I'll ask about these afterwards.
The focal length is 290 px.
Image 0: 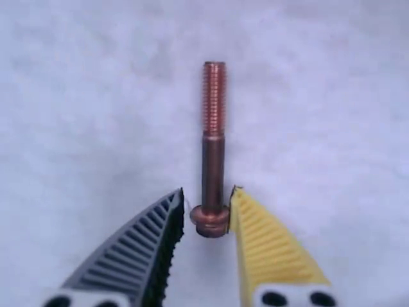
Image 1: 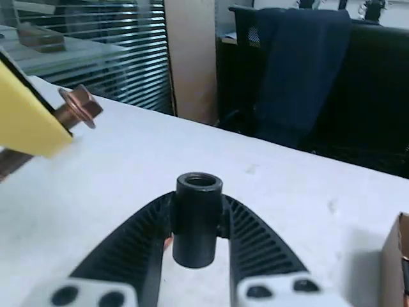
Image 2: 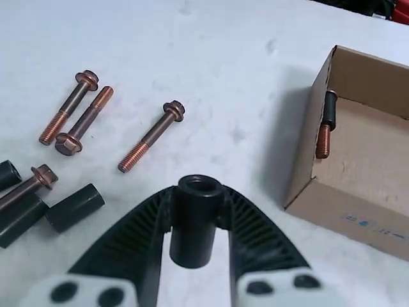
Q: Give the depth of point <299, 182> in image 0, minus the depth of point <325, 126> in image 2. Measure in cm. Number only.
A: -12.6
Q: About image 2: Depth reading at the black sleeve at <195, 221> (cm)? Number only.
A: 11.9
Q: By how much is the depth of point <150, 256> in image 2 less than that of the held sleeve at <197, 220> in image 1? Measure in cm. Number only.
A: 2.7
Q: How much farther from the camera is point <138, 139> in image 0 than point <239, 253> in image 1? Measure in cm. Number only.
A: 4.4
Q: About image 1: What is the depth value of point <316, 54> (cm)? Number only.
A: 52.4
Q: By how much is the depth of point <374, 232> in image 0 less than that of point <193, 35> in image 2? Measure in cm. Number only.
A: 20.1
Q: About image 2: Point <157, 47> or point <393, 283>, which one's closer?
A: point <393, 283>
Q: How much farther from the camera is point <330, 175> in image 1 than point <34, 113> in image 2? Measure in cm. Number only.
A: 19.2
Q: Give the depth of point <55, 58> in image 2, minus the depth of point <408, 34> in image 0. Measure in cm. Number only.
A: 17.5
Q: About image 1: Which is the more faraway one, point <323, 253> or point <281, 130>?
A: point <281, 130>
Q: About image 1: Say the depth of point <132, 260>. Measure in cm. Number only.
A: 8.8
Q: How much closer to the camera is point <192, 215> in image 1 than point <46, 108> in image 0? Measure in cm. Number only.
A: 2.1
